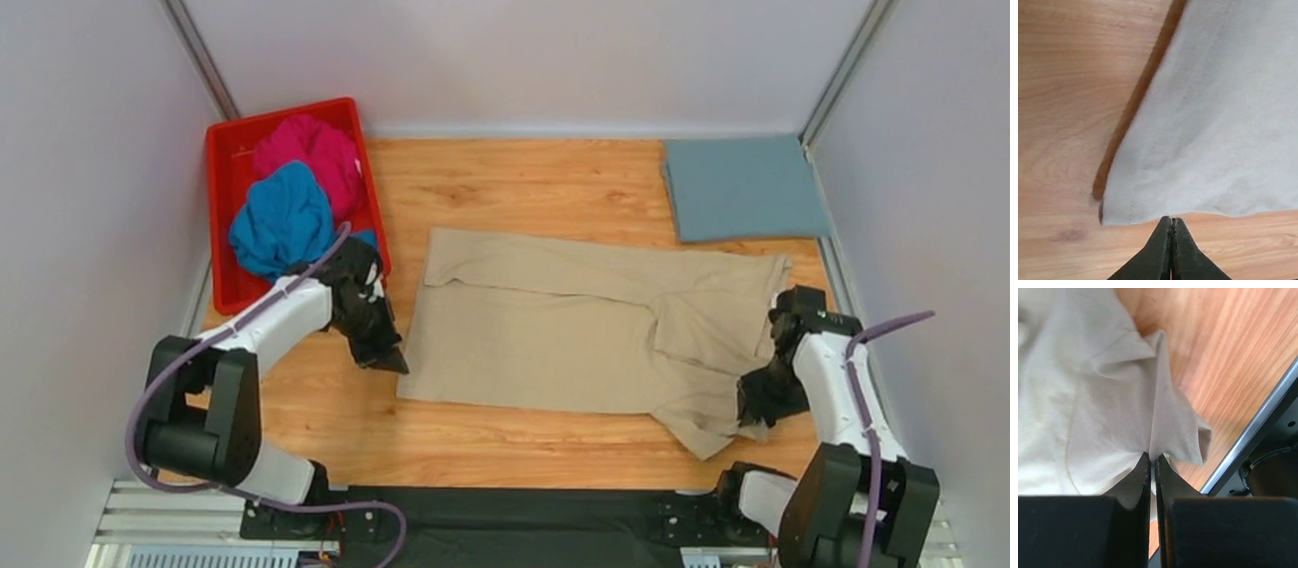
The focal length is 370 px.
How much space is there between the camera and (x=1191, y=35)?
131mm

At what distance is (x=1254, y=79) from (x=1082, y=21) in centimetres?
7.4

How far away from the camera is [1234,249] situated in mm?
261

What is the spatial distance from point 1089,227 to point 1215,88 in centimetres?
9.6

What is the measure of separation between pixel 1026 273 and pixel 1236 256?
15.1 cm

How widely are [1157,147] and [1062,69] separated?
56 mm

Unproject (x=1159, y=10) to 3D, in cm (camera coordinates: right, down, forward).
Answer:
(0.1, -4.1, 12.2)

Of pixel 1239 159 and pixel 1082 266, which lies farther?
pixel 1082 266

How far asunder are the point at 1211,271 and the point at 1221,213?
5.15 inches

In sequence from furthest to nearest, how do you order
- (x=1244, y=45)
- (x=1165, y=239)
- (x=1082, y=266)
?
(x=1082, y=266)
(x=1244, y=45)
(x=1165, y=239)

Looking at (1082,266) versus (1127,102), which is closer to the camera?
(1127,102)

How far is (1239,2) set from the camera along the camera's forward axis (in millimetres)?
128

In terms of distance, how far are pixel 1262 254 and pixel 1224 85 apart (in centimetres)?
18.6

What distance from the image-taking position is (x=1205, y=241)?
241 millimetres

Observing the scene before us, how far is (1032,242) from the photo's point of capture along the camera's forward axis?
183 millimetres

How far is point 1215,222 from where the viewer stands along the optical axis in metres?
0.227

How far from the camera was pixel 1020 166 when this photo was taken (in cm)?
14.8

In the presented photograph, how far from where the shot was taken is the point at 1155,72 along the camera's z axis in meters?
0.138

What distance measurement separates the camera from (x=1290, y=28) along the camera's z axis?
142 mm

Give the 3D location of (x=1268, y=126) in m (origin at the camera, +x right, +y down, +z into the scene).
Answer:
(0.053, -0.006, 0.177)

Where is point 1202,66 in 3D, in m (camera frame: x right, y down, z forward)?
(0.017, -0.027, 0.142)

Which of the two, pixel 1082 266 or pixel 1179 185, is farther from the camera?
pixel 1082 266

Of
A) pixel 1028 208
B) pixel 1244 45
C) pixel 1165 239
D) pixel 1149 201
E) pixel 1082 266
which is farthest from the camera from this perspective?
pixel 1082 266
